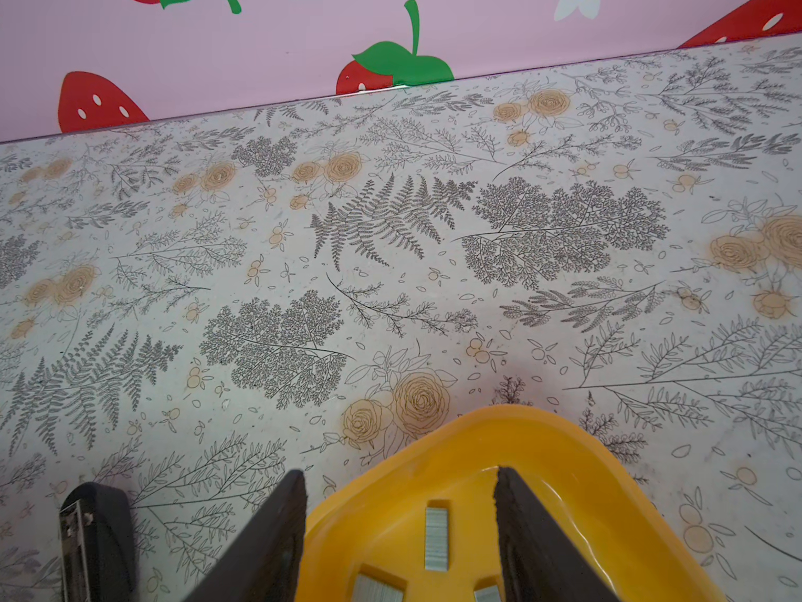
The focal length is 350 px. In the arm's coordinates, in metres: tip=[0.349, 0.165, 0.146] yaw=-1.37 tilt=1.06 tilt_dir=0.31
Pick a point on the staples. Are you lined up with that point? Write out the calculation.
Staples: pixel (436, 540)
Where the gripper would land if lowered vertically: (440, 513)
Error right in the image ~ -0.002 m
Error up in the image ~ -0.012 m
Image right, in the arm's axes = (cos(yaw), sin(yaw)) = (cos(-1.37), sin(-1.37)) = (0.199, -0.980)
Image up, in the arm's axes = (-sin(yaw), cos(yaw)) = (0.980, 0.199)
Move = error right * image right + error up * image up = -0.002 * (0.199, -0.980) + (-0.012) * (0.980, 0.199) = (-0.012, 0.000) m
Target = tip + move = (0.349, 0.165) + (-0.012, 0.000) = (0.337, 0.165) m
Length of the move = sqrt((-0.012)**2 + 0.000**2) = 0.012 m
Lined up (within 0.02 m)? 0.012 < 0.02, so yes
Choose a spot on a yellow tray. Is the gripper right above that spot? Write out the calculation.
Yellow tray: pixel (583, 474)
Where the gripper would land if lowered vertically: (440, 513)
Error right in the image ~ 0.071 m
Error up in the image ~ 0.012 m
Image right, in the arm's axes = (cos(yaw), sin(yaw)) = (cos(-1.37), sin(-1.37)) = (0.199, -0.980)
Image up, in the arm's axes = (-sin(yaw), cos(yaw)) = (0.980, 0.199)
Move = error right * image right + error up * image up = 0.071 * (0.199, -0.980) + 0.012 * (0.980, 0.199) = (0.026, -0.067) m
Target = tip + move = (0.349, 0.165) + (0.026, -0.067) = (0.375, 0.098) m
Length of the move = sqrt(0.026**2 + (-0.067)**2) = 0.072 m
Lined up (within 0.02 m)? 0.072 >= 0.02, so no
